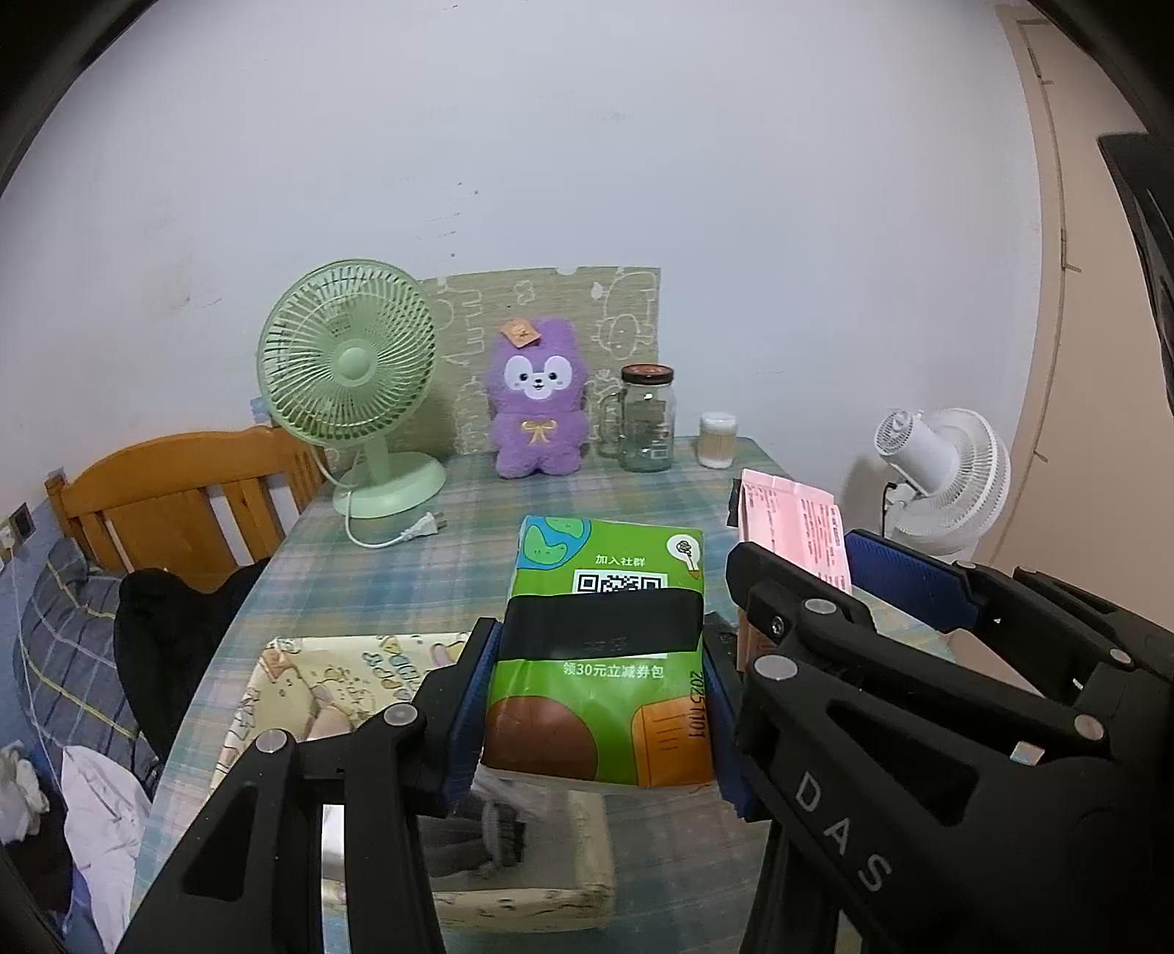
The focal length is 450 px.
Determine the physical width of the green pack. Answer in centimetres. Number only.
4.7
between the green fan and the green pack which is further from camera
green fan
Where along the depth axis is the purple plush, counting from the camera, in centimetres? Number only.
58.4
